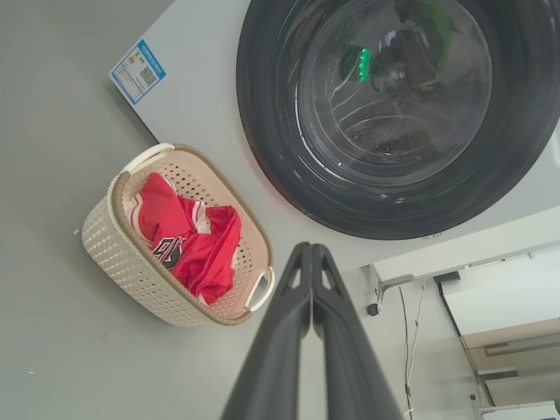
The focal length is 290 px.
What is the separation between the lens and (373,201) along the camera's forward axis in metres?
0.524

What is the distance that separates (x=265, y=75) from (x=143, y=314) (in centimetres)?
43.3

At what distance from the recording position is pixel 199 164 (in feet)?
1.719

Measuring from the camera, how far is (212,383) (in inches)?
20.76

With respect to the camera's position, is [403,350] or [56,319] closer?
[56,319]

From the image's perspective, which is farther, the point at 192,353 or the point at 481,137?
the point at 192,353

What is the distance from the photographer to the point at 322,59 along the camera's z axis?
486 millimetres

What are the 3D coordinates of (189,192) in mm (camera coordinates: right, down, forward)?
(-166, -32, 562)

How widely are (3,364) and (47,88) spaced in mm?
389

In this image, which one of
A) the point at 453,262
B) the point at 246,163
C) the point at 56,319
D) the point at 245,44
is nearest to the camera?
the point at 56,319

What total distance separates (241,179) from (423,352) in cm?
200.4

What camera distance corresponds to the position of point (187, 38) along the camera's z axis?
515 mm

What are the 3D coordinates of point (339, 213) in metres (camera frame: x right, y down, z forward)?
(0.113, 0.006, 0.532)

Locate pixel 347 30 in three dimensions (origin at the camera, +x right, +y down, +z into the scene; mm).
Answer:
(109, -292, 460)

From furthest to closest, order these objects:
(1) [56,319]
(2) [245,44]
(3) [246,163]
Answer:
1. (3) [246,163]
2. (2) [245,44]
3. (1) [56,319]

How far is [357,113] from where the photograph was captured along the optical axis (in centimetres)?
51.5

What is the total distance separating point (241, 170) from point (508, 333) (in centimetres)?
432.6

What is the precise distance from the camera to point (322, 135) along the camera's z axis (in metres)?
0.522

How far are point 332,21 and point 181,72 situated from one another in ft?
0.907

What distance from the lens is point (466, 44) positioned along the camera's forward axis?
0.403 m

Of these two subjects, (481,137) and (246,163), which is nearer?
(481,137)

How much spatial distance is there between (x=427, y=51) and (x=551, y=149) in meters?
0.260

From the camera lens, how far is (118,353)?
1.393ft
